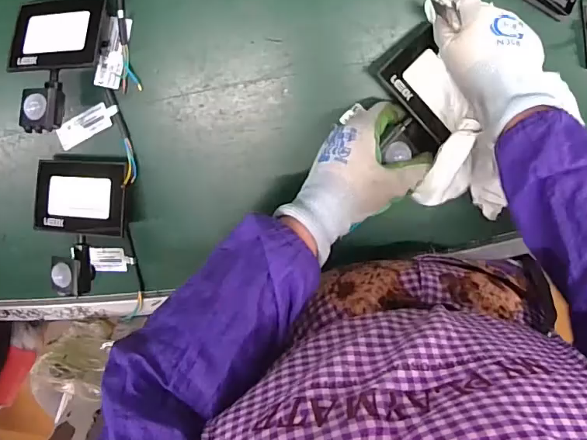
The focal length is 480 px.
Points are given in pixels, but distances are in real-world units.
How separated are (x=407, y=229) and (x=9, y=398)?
99.4cm

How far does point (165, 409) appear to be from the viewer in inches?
11.60

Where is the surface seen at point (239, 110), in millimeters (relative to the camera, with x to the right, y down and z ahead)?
(-53, -103, 448)

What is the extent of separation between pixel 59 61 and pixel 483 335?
42.4 cm

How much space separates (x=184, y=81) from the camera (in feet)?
1.434

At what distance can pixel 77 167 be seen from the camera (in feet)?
1.480

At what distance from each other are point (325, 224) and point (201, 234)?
0.611 feet

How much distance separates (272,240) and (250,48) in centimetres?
19.3

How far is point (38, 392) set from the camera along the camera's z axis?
0.432 metres

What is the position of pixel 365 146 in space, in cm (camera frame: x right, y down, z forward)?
(5.7, -5.8, 37.5)

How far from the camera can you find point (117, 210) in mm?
450

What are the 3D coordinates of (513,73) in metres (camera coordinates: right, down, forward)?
(0.172, -0.113, 0.335)

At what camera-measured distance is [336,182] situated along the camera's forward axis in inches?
14.47

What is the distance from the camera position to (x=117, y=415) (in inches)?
10.17

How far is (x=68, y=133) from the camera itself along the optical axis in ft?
1.496

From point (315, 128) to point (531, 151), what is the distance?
0.703ft

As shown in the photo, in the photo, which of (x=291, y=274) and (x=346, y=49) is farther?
(x=346, y=49)

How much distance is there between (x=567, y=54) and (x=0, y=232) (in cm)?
67.8

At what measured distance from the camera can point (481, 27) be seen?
1.119ft
